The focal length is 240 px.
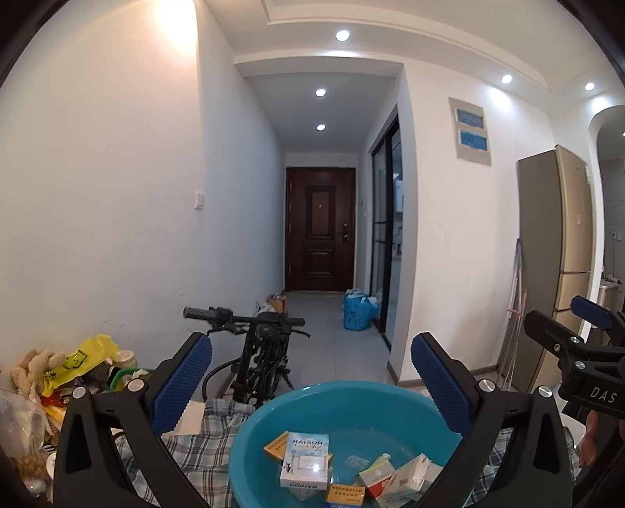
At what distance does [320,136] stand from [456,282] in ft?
9.076

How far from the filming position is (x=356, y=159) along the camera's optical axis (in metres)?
3.872

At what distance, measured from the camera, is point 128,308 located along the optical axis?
0.657 m

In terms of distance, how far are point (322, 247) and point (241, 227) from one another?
2.343 metres

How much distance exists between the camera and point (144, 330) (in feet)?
2.421

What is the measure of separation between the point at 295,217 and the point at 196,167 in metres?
3.014

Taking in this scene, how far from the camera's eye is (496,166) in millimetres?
1266

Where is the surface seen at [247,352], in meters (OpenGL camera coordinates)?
(-0.220, -0.298, -0.757)

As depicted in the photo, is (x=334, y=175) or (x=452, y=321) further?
(x=334, y=175)

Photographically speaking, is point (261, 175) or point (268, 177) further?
point (268, 177)

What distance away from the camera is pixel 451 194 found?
1330mm

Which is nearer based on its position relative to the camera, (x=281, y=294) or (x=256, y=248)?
(x=256, y=248)

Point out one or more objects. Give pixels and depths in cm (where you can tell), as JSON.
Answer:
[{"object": "yellow bag", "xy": [78, 363]}, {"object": "teal plastic basin", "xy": [344, 402], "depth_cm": 39.2}, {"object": "black bicycle", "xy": [257, 351]}, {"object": "brown door", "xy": [320, 231], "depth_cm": 409.3}, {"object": "plaid cloth", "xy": [195, 449], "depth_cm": 29.5}]

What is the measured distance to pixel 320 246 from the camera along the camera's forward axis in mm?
4137

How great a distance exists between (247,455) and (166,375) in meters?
0.271

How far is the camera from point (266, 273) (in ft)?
9.557

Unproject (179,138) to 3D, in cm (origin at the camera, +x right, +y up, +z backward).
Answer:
(-62.0, 58.7, -88.4)

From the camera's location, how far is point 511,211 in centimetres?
130.6
